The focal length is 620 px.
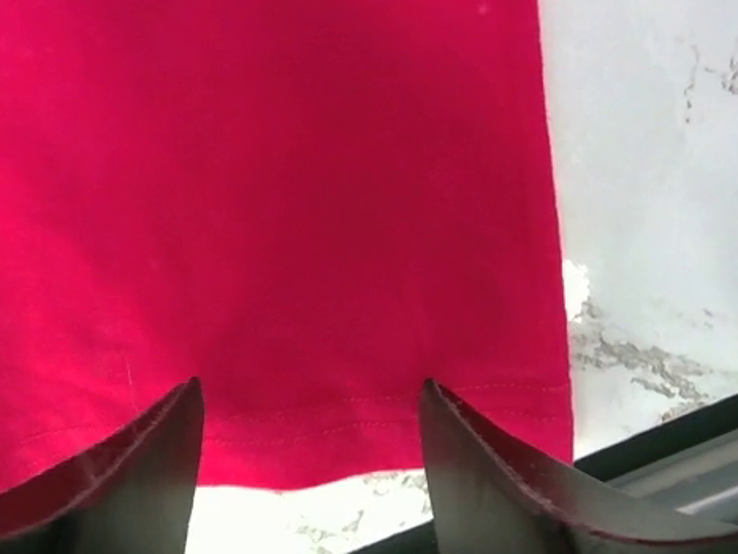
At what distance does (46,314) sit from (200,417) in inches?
1.88

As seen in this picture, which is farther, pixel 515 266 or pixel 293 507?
pixel 293 507

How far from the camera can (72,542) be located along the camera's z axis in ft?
0.215

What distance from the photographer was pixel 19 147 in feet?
0.434

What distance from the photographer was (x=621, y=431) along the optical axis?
0.157 m

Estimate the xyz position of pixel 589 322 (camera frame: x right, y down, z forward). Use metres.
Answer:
(0.051, 0.011, 0.147)

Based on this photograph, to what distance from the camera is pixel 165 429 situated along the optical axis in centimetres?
10.9

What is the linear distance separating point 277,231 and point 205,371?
0.041 meters

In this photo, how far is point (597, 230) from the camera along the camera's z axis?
0.458 feet

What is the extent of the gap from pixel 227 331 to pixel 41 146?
5.9cm

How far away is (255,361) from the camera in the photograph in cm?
15.1

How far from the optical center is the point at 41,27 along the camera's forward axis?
0.124m

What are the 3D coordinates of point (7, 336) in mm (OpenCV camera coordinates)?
(-91, 15, 148)

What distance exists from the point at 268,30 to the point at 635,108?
7.6 centimetres

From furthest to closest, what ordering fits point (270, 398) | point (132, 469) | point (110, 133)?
point (270, 398), point (110, 133), point (132, 469)

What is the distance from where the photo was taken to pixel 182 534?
0.118 meters

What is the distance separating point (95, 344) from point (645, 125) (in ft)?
0.440

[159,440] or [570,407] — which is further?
[570,407]

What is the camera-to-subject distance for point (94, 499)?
0.253 feet

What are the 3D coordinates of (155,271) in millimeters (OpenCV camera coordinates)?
(-50, -1, 143)

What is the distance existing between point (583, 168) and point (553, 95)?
0.055 ft

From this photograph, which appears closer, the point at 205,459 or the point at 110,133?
the point at 110,133

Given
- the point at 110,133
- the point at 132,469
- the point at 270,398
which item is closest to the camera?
the point at 132,469
